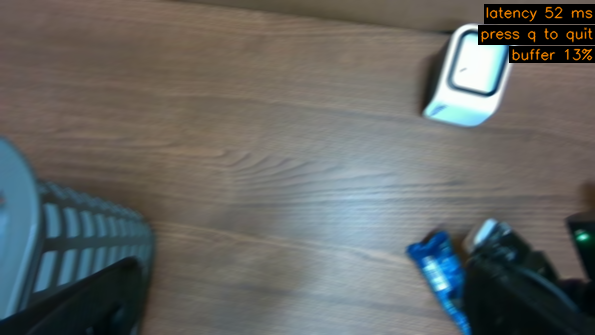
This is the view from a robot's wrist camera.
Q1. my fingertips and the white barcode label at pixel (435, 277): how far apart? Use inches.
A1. 15.1 inches

